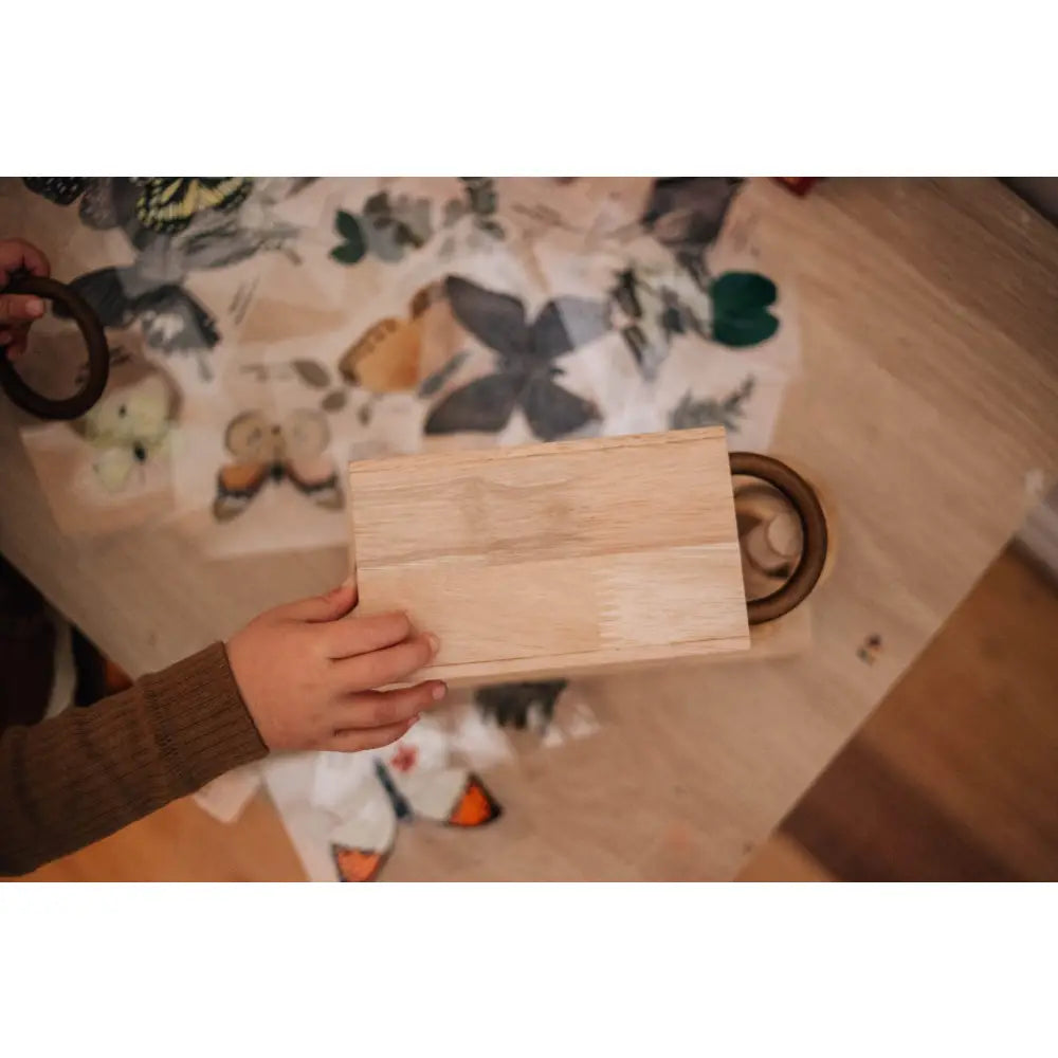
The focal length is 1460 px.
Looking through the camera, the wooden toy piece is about 67.5 cm away.
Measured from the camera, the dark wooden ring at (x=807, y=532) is 71.0 cm away.
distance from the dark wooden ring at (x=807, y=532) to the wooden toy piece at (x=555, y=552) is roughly 12.9 cm
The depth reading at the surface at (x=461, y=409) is 83.3 cm.
